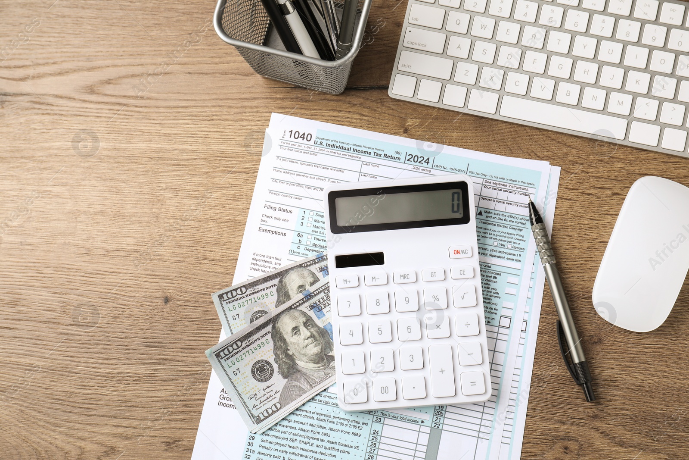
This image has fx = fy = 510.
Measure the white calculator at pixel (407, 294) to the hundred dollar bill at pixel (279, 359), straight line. 103 millimetres
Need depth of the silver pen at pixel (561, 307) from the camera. 361 millimetres
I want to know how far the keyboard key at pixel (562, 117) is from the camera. 375 millimetres
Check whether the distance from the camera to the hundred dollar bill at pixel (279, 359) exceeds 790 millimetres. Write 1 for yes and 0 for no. 0
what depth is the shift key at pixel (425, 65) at 381 millimetres
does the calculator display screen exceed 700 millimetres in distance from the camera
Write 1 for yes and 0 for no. 0
